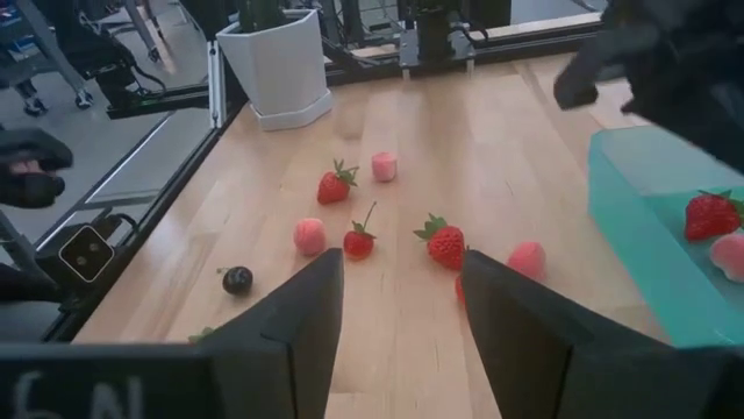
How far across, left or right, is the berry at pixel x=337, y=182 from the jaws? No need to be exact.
left 5 cm

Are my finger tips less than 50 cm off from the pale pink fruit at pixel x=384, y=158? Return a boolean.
true

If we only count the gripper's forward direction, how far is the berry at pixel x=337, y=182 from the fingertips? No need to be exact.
about 29 cm

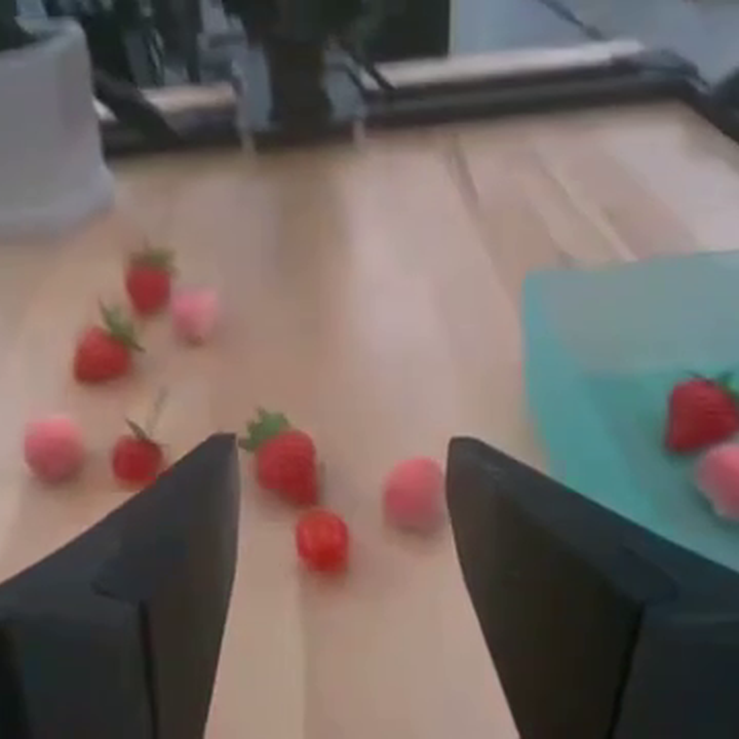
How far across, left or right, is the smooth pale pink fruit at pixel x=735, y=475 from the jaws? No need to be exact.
right 18 cm

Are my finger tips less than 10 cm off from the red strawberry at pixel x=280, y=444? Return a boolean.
false

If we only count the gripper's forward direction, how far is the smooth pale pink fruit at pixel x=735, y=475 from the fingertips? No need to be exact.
about 15 cm

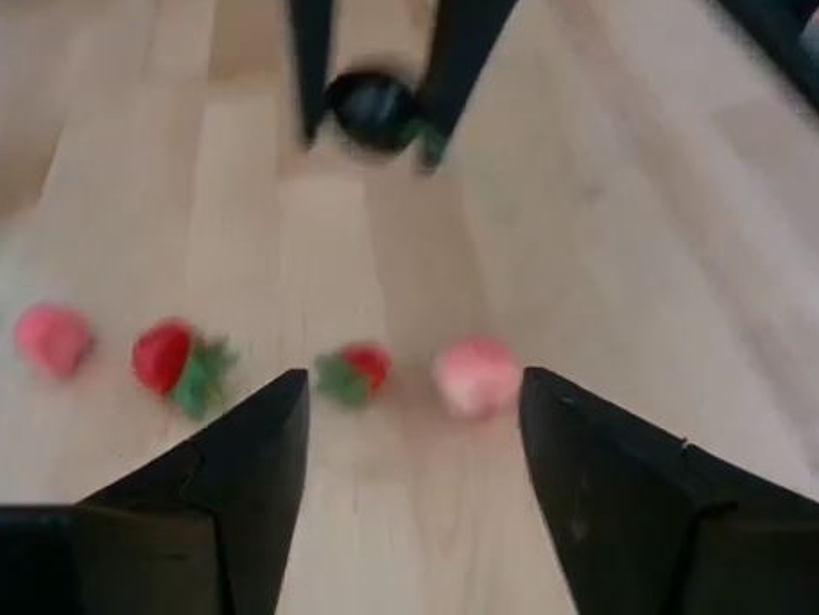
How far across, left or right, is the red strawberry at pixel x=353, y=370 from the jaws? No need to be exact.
left 1 cm

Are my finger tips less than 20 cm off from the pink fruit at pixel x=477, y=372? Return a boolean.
true

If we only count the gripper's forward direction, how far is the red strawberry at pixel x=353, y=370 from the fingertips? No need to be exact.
about 10 cm

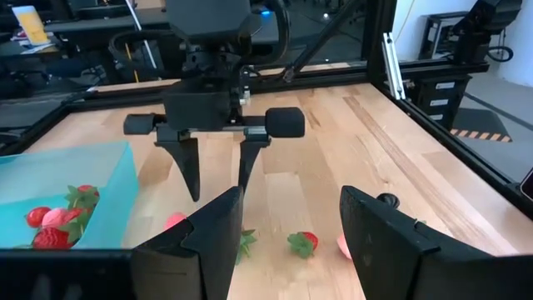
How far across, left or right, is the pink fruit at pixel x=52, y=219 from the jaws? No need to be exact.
left 26 cm

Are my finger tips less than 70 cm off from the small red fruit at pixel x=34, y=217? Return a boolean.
true

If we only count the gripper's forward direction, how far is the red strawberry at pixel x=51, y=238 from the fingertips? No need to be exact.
about 13 cm

